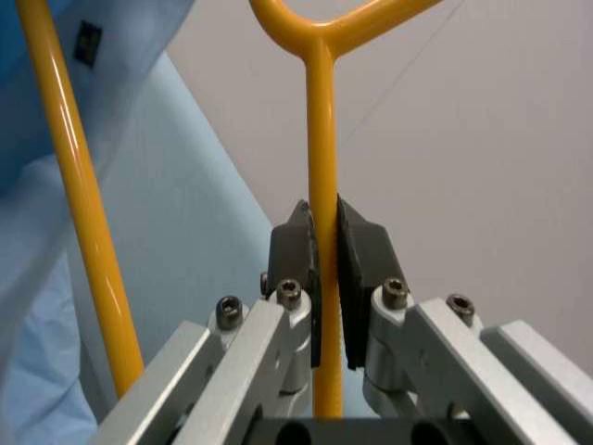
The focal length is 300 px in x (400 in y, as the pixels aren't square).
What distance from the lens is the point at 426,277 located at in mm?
581

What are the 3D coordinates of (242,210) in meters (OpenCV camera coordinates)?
(-0.104, -0.021, 0.601)

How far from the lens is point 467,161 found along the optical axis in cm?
58.3

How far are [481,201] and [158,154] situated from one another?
2.172 ft

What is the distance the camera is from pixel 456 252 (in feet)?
1.878

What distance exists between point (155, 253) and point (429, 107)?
1.967 ft

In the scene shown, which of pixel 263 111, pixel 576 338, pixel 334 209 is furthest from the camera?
pixel 263 111

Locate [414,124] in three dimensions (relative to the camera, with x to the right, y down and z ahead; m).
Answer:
(0.248, -0.155, 0.618)

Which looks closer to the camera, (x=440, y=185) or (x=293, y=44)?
(x=293, y=44)

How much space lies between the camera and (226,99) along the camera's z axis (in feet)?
2.370

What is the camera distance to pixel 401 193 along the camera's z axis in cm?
61.6

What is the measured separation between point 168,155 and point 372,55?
0.467m

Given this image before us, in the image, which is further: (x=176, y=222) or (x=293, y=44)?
(x=176, y=222)

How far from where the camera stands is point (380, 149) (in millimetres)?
637

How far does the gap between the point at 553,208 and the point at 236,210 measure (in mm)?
582

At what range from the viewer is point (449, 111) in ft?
1.962

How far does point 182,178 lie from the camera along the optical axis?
623mm

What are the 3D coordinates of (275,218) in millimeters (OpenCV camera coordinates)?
(-42, -11, 668)

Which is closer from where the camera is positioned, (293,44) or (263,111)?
(293,44)

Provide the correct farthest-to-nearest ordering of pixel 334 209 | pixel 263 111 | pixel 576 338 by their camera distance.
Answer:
pixel 263 111 → pixel 576 338 → pixel 334 209

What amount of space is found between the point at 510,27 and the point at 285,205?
0.513 meters

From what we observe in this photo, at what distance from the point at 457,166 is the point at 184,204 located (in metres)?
0.546

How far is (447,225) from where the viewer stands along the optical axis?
58.3cm
